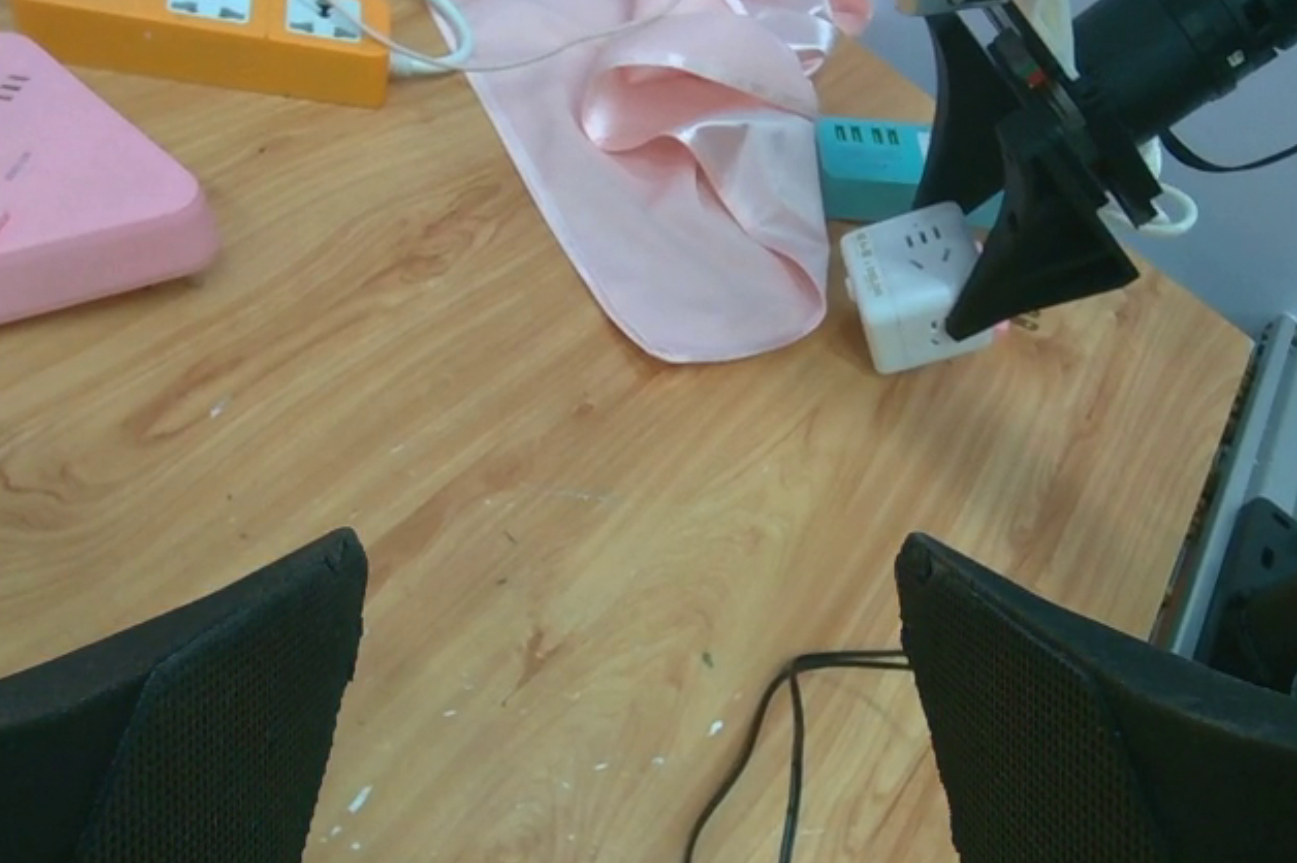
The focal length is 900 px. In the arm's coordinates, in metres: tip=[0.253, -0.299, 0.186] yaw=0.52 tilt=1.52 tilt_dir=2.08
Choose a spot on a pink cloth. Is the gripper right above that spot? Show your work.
Pink cloth: at (653, 124)
Spot straight below the gripper: (467, 805)
Gap right in the picture ≈ 0.049 m
Gap up in the picture ≈ 0.339 m
Picture right, in the arm's axes = (cos(yaw), sin(yaw)) = (cos(0.52), sin(0.52)) = (0.868, 0.497)
Picture up, in the arm's axes = (-sin(yaw), cos(yaw)) = (-0.497, 0.868)
Move = gap right × picture right + gap up × picture up = 0.049 × (0.868, 0.497) + 0.339 × (-0.497, 0.868) = (-0.126, 0.319) m
Target = tip + move = (0.253, -0.299) + (-0.126, 0.319) = (0.127, 0.020) m
Length of the move = √((-0.126)² + 0.319²) = 0.343 m
Lined up (within 0.02 m)? 0.343 ≥ 0.02, so no
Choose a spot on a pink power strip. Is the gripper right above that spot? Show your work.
Pink power strip: at (9, 211)
Spot straight below the gripper: (467, 805)
Gap right in the picture ≈ -0.187 m
Gap up in the picture ≈ 0.161 m
Picture right, in the arm's axes = (cos(yaw), sin(yaw)) = (cos(0.52), sin(0.52)) = (0.868, 0.497)
Picture up, in the arm's axes = (-sin(yaw), cos(yaw)) = (-0.497, 0.868)
Move = gap right × picture right + gap up × picture up = -0.187 × (0.868, 0.497) + 0.161 × (-0.497, 0.868) = (-0.242, 0.047) m
Target = tip + move = (0.253, -0.299) + (-0.242, 0.047) = (0.011, -0.252) m
Length of the move = √((-0.242)² + 0.047²) = 0.247 m
Lined up (within 0.02 m)? 0.247 ≥ 0.02, so no
